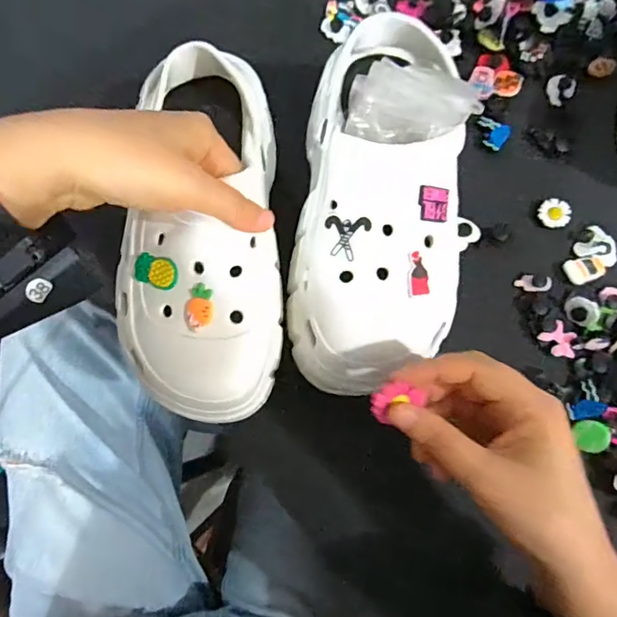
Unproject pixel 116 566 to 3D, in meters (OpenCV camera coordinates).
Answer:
(-0.185, 0.248, 0.444)

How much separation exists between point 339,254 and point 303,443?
12.31 inches

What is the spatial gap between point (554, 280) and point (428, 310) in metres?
0.15

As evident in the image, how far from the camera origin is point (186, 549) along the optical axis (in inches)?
19.83

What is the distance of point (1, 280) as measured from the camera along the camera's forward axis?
0.815ft

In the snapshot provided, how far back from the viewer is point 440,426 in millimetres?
261

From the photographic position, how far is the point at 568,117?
17.95 inches

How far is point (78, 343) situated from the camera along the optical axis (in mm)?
463

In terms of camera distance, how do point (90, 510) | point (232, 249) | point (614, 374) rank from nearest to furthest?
point (232, 249)
point (614, 374)
point (90, 510)

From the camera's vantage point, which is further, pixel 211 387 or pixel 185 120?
pixel 211 387

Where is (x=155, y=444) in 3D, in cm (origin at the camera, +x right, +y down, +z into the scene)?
(-16.2, 14.4, 50.3)

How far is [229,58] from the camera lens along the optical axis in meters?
0.34

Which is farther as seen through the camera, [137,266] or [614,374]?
[614,374]

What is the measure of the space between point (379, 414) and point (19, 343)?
35.9 cm

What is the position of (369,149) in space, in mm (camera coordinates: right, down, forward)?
(36, -95, 319)

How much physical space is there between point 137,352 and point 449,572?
0.36 metres

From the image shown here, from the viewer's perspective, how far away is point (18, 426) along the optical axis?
1.456ft

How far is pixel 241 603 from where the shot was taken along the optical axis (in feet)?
1.62

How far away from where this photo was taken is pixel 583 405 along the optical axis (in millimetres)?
375

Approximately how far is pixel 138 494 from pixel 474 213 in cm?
39.8

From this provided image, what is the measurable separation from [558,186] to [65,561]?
0.54 meters

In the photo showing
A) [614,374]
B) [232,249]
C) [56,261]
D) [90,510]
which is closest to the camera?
[56,261]

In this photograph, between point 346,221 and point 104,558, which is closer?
point 346,221
